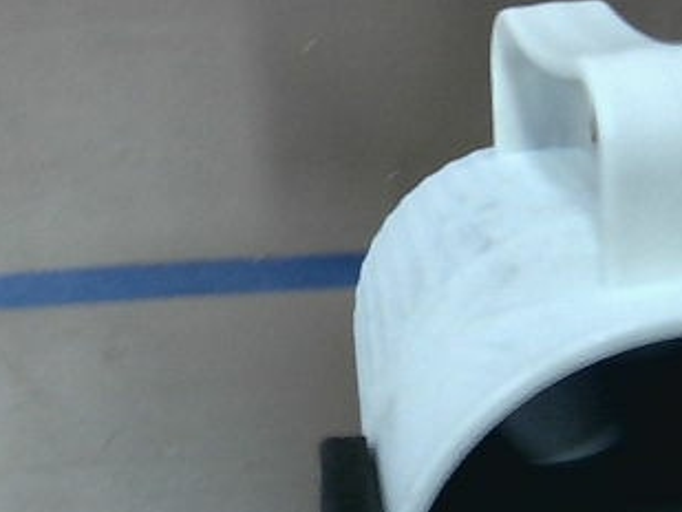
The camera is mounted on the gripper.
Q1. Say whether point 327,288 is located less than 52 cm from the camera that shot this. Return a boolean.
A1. true

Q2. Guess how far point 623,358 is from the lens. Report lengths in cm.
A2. 21.1 cm

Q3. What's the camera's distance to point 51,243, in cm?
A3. 27.9 cm

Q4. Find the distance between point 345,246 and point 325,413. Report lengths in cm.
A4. 4.9 cm

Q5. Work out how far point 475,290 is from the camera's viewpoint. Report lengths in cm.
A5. 16.1 cm

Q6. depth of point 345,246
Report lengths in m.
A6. 0.284 m

